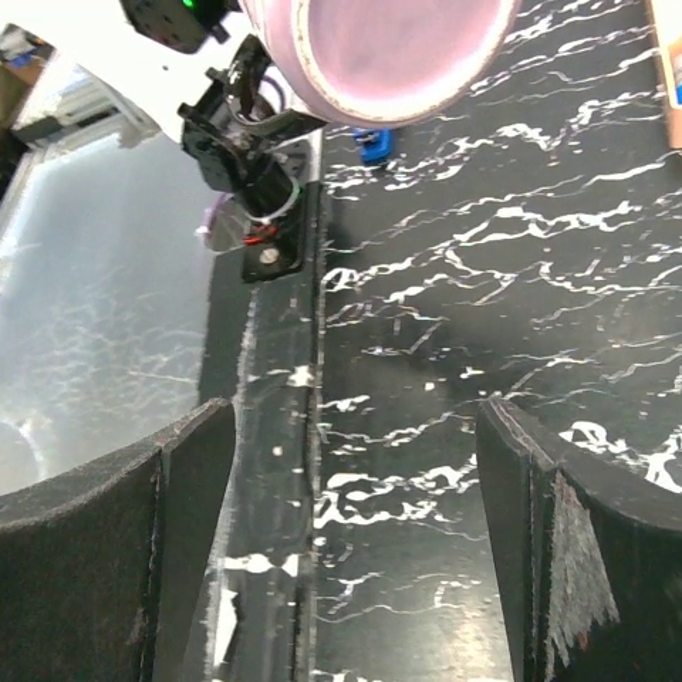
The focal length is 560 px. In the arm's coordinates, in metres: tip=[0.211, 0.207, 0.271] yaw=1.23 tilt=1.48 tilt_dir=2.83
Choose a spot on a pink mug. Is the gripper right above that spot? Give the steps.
Pink mug: pixel (387, 63)
Where the gripper would land: (511, 585)
Offset right in the image ~ 0.021 m (measured parallel to the ground, though from here the point appears left of the landing spot)
Offset up in the image ~ 0.104 m
Image right, in the arm's axes = (cos(yaw), sin(yaw)) = (cos(1.23), sin(1.23)) = (0.334, 0.942)
Image up, in the arm's axes = (-sin(yaw), cos(yaw)) = (-0.942, 0.334)
Move = offset right * image right + offset up * image up = 0.021 * (0.334, 0.942) + 0.104 * (-0.942, 0.334) = (-0.091, 0.055) m
Goal = tip + move = (0.211, 0.207) + (-0.091, 0.055) = (0.120, 0.262) m
Distance to move = sqrt((-0.091)**2 + 0.055**2) = 0.106 m
Lined up (within 0.02 m)? 0.106 >= 0.02, so no
